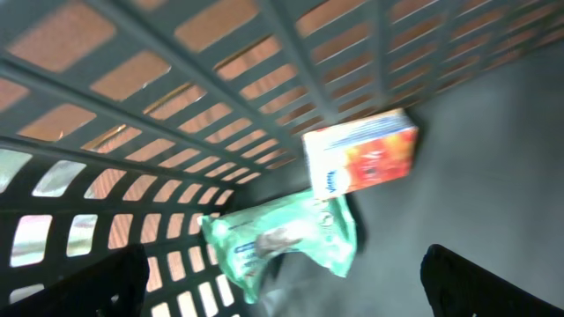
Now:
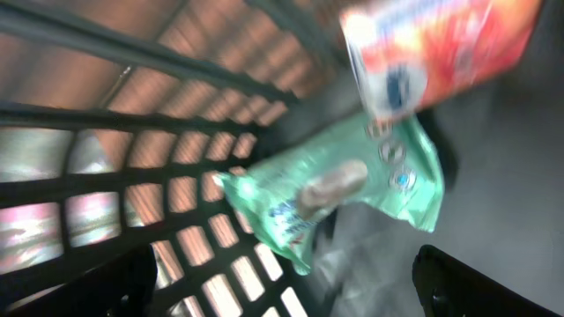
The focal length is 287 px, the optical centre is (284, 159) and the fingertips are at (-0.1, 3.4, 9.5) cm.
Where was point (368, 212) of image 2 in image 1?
[305, 262]
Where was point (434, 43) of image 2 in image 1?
[354, 160]
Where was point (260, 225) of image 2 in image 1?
[225, 259]
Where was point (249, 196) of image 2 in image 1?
[221, 235]
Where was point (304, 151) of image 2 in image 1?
[267, 209]
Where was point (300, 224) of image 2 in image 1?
[255, 261]
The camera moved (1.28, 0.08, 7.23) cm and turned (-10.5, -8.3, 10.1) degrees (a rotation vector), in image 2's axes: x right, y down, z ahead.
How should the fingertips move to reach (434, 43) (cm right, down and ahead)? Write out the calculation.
In image 1: (354, 160)
Lens distortion: small
With the camera's turn undone = (354, 160) rotated by (10.5, 8.3, -10.1) degrees = (396, 89)
Shift in y = 89 - 43 = 46 px
Pixels from centre = 89 - 159 = -70 px
Depth = (focal length * move down - pixels from centre * move ahead) / shift = (287 * 0.08 - (-70) * 7.23) / 46 = (22.96 - (-506.1)) / 46 = 529.06 / 46 = 11.5 cm
Right of the camera = (x - centre x) * depth / focal length = (434 - 284) * 11.5 / 287 = 6.0 cm
Down from the camera = (y - centre y) * depth / focal length = (43 - 159) * 11.5 / 287 = -4.6 cm
Offset = (right, down, depth) - fingertips = (6.0, -4.6, 11.5) - (-0.1, 3.4, 9.5) = (6.1, -8.0, 2.0) cm
Is that point where the fingertips would close? no
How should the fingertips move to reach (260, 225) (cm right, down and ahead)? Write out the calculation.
In image 1: (225, 259)
Lens distortion: small
With the camera's turn undone = (225, 259) rotated by (10.5, 8.3, -10.1) degrees = (282, 207)
Shift in x = 282 - 260 = 22 px
Pixels from centre = 282 - 284 = -2 px
Depth = (focal length * move right - pixels from centre * move ahead) / shift = (287 * 1.28 - (-2) * 7.23) / 22 = (367.36 - (-14.46)) / 22 = 381.82 / 22 = 17.4 cm
Right of the camera = (x - centre x) * depth / focal length = (260 - 284) * 17.4 / 287 = -1.5 cm
Down from the camera = (y - centre y) * depth / focal length = (225 - 159) * 17.4 / 287 = 4.0 cm
Offset = (right, down, depth) - fingertips = (-1.5, 4.0, 17.4) - (-0.1, 3.4, 9.5) = (-1.4, 0.6, 7.9) cm
Is that point where the fingertips would close? no
